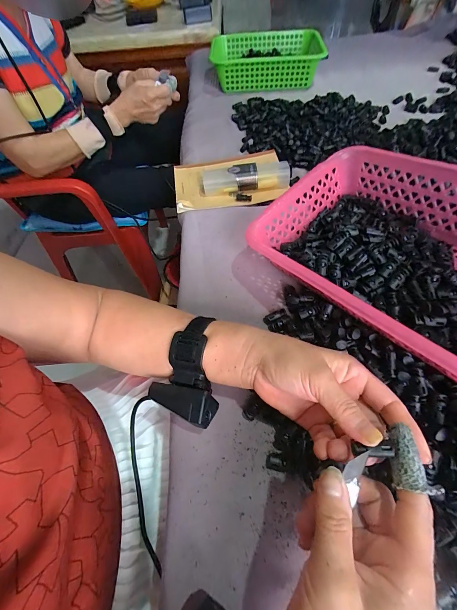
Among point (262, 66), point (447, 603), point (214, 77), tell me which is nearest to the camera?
point (447, 603)

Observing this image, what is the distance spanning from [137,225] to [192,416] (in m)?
0.66

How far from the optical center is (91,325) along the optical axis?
294mm

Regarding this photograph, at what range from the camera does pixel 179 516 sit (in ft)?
0.82

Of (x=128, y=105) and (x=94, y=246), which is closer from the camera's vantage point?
(x=128, y=105)

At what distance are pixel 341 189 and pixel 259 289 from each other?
7.75 inches

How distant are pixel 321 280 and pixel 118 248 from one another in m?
0.70

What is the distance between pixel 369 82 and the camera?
0.70 m

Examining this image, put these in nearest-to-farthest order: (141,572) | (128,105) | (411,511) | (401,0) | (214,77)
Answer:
(411,511)
(141,572)
(128,105)
(214,77)
(401,0)

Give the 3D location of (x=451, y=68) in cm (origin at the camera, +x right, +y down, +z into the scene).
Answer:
(60.8, -64.4, 74.5)

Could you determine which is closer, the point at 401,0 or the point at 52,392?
the point at 52,392

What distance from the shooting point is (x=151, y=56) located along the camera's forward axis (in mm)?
1333

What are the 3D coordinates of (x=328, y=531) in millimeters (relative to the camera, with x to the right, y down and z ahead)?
(60, 136, 164)

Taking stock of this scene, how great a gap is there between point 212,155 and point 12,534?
66.6 centimetres

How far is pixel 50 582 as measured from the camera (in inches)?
6.34

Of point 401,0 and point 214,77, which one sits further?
point 401,0

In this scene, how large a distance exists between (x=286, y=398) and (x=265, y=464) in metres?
0.08

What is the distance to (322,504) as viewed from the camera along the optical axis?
0.17 meters

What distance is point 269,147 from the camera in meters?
0.57

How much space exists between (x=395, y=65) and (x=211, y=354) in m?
0.98

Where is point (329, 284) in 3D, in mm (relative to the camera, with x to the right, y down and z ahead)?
(101, -21, 274)

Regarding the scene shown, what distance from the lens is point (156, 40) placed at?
50.01 inches

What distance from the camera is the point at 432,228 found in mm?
352
